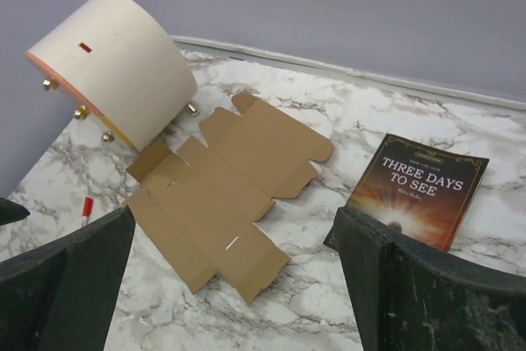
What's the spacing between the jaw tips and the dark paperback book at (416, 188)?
approx 414 millimetres
